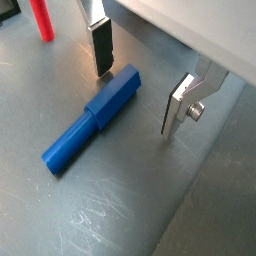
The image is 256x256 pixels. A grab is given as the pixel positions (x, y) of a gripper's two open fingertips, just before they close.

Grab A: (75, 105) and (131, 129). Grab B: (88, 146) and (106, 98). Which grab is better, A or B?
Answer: A

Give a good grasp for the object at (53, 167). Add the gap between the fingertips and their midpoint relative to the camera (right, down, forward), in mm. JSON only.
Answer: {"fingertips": [[84, 103], [114, 139]], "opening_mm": 41, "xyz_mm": [-24, -5, 141]}

